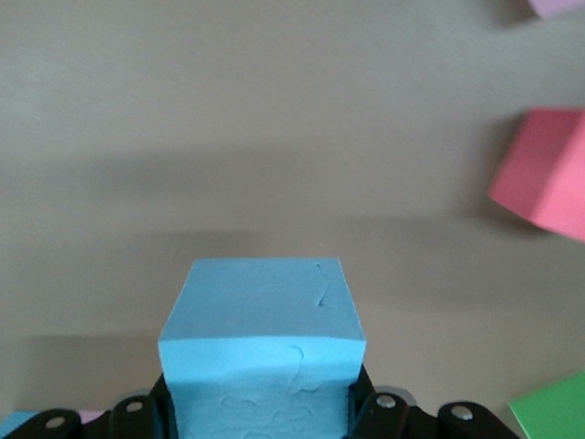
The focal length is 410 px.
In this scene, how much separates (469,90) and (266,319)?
7.98 inches

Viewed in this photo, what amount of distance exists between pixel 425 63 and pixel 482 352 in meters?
0.209

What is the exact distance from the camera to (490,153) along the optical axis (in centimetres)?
25.7

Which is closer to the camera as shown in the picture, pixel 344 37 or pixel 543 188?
pixel 543 188

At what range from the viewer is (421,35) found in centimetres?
24.0

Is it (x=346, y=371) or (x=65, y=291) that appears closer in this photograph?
(x=346, y=371)

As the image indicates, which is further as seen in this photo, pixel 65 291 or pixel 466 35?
pixel 65 291

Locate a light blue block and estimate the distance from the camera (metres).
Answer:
(261, 365), 0.118 metres

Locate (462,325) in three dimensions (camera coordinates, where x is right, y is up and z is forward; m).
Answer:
(0.123, -0.077, 0.292)

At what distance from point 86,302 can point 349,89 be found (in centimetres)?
24.6

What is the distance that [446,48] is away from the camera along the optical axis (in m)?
0.242

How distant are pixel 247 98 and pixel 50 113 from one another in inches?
5.24

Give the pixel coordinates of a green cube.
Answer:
(574, 418)

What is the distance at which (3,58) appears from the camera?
260 mm

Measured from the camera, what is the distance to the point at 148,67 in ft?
0.839

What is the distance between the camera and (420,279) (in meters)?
0.284

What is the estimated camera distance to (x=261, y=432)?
12.5cm

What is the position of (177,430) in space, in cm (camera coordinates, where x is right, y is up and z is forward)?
(-3.6, -6.7, 12.8)

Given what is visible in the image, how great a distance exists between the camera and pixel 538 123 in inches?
9.32
